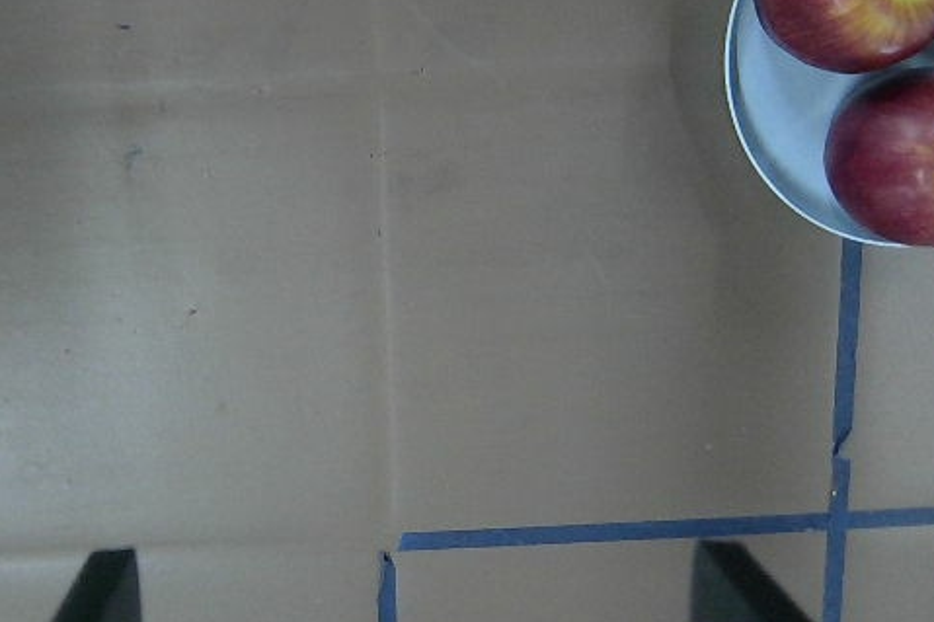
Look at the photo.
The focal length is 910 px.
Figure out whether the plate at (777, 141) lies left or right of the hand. Right.
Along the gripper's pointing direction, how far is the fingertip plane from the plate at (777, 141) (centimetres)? 28.6 cm.
